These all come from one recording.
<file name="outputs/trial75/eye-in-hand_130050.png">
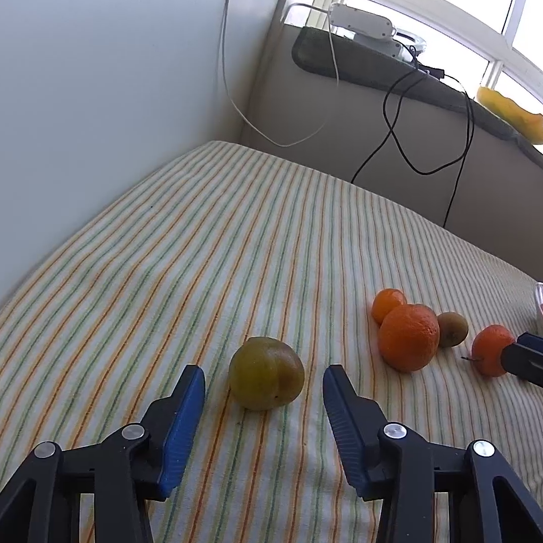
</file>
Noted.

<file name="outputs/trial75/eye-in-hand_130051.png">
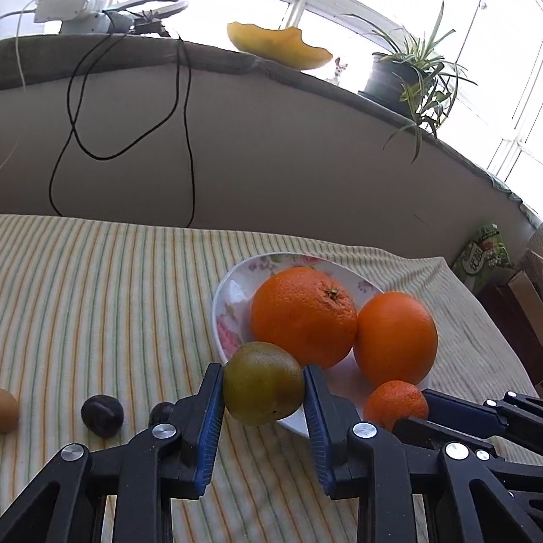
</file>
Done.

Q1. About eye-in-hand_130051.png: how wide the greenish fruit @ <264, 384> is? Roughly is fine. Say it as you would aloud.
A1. twenty-nine millimetres

